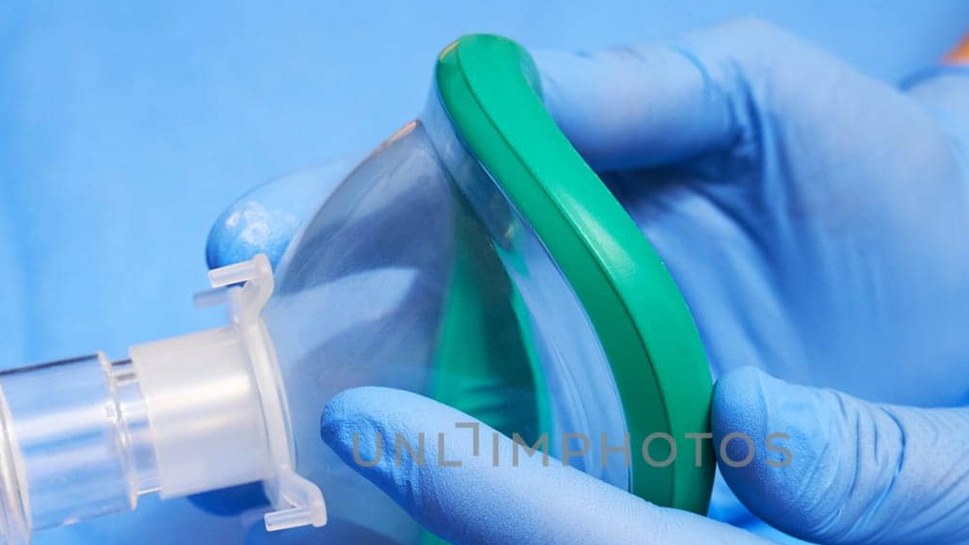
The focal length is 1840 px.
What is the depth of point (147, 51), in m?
0.530
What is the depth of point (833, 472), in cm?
34.5
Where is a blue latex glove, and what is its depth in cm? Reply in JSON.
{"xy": [808, 205], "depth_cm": 42.9}
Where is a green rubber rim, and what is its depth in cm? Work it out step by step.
Pixel: (592, 264)
Edges: (469, 35), (711, 490)
Apparent span = sqrt((711 - 469)^2 + (490 - 35)^2) = 515 px
Real span ≈ 9.2 cm
Depth = focal length * real span / apparent span = 1840 * 9.2 / 515 = 32.9 cm
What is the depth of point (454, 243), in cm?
35.4
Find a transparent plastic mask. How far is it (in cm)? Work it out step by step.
Pixel: (435, 322)
Edges: (325, 205), (619, 487)
Apparent span = sqrt((619 - 325)^2 + (487 - 205)^2) = 407 px
Real span ≈ 7.8 cm
Depth = focal length * real span / apparent span = 1840 * 7.8 / 407 = 35.3 cm
